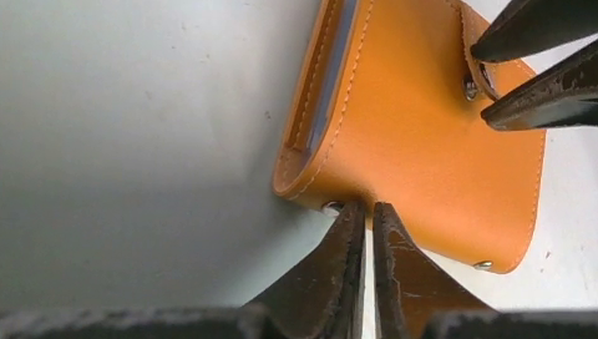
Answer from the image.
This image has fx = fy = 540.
### From the camera's point of view, is the surface at (185, 293) or the surface at (451, 256) farther away?
the surface at (451, 256)

### What's the depth of the surface at (325, 302) in this frame, in cm?
8.2 centimetres

### Need the closer of the surface at (104, 286) and the surface at (450, 99) to the camera.
the surface at (104, 286)

### Camera-wise, the surface at (280, 313) or the surface at (379, 107), which is closer?
the surface at (280, 313)

